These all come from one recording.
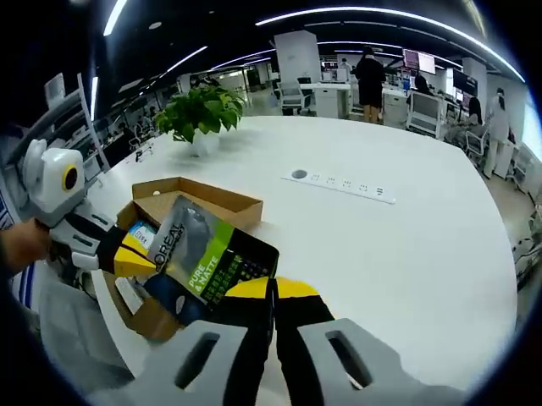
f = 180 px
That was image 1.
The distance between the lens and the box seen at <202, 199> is 42.2 cm.
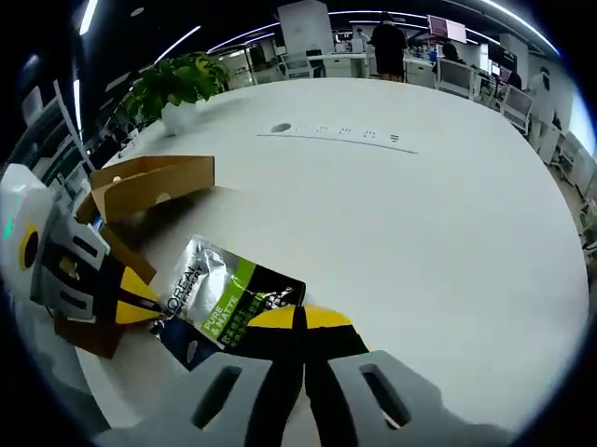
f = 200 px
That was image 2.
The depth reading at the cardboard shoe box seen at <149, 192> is 15.9 cm.
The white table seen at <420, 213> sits 17.3 cm from the camera.
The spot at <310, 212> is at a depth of 20.0 cm.
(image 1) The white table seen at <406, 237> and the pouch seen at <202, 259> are 33.3 cm apart.
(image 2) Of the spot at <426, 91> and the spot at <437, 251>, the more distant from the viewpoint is the spot at <426, 91>.
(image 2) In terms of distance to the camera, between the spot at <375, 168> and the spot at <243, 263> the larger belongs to the spot at <375, 168>.
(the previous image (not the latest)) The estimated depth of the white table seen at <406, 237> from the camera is 25.7 cm.
